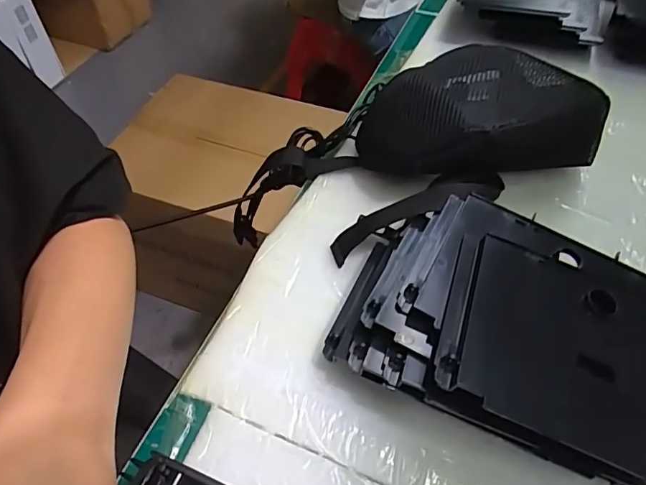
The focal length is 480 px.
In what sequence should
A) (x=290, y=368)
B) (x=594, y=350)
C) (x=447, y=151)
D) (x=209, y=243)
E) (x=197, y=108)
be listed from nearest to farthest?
(x=594, y=350) → (x=290, y=368) → (x=447, y=151) → (x=209, y=243) → (x=197, y=108)

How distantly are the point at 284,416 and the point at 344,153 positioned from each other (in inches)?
11.03

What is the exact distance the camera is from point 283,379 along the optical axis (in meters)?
0.364

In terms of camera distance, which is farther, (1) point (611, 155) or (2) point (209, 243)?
(2) point (209, 243)

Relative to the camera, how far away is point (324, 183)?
497mm

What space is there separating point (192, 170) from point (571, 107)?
820 millimetres

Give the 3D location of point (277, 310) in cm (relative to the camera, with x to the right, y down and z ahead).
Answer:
(-3.9, 5.8, 40.4)

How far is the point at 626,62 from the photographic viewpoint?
2.001 feet

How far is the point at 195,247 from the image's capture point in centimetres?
99.0

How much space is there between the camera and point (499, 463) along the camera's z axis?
327 millimetres

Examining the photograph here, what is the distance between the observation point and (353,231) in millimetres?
420

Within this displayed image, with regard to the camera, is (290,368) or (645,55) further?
(645,55)

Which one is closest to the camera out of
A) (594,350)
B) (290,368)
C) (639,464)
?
(639,464)

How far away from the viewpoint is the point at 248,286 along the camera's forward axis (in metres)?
0.422

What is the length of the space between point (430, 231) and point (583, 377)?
0.140 m

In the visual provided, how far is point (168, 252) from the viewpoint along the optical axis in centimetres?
104.8

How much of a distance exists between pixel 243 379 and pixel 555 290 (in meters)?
0.230

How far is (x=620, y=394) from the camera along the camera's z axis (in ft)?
0.974

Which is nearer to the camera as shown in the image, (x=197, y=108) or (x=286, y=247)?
(x=286, y=247)

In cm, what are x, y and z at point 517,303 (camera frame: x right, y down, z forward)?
(12.6, 4.0, 31.9)

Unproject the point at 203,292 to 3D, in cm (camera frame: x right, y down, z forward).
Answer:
(-28.1, 11.6, 111.1)

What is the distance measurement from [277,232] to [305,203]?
0.043m
